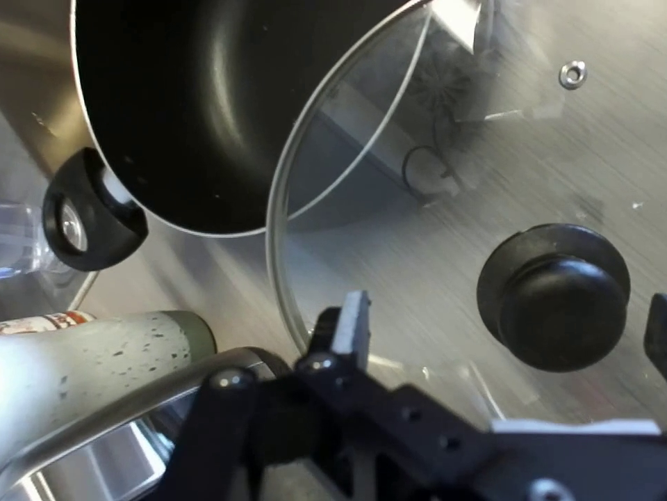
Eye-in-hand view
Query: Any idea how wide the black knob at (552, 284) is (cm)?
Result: 5.4
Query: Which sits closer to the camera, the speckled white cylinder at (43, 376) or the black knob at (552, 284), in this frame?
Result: black knob
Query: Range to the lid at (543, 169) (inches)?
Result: 11.8
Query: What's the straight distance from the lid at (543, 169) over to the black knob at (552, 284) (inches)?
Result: 5.4
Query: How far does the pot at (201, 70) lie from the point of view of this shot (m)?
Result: 0.384
